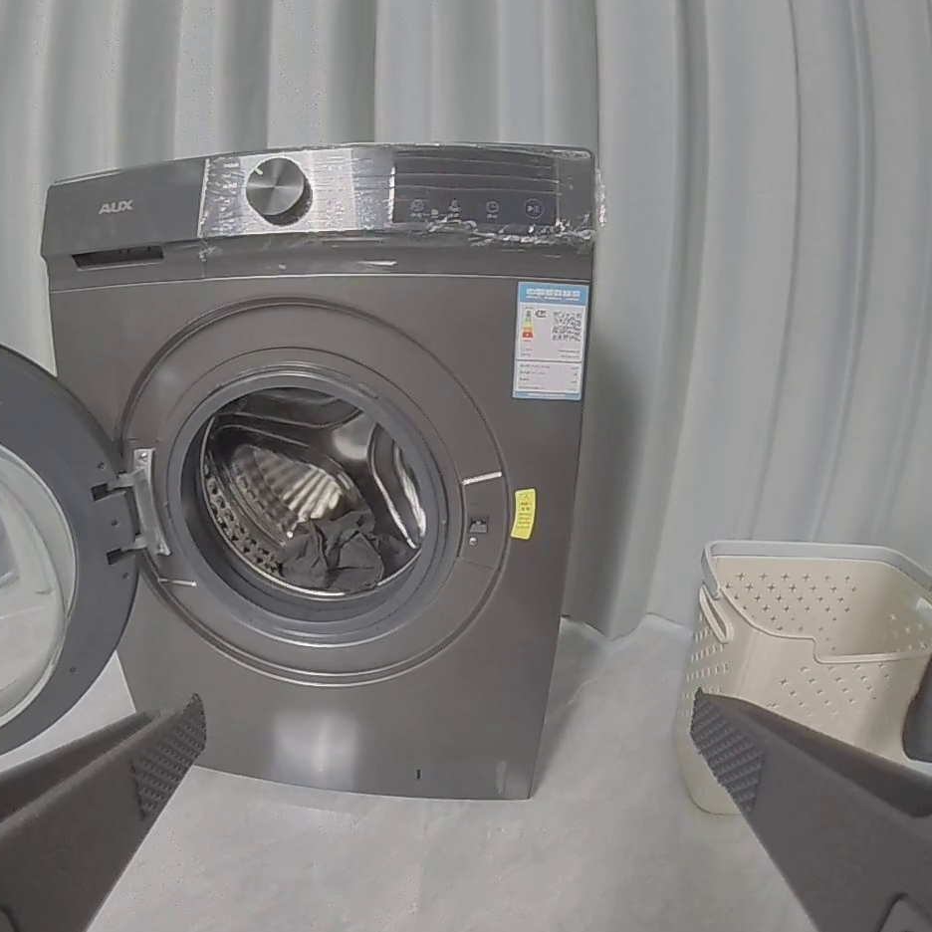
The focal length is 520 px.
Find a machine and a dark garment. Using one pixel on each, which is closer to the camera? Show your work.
Machine: pixel (195, 453), depth ≈ 57.7 cm
Dark garment: pixel (335, 554), depth ≈ 70.2 cm
Compare the depths: 57.7 < 70.2
Answer: machine
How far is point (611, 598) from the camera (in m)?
1.044
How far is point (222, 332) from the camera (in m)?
0.508
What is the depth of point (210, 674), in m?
0.627
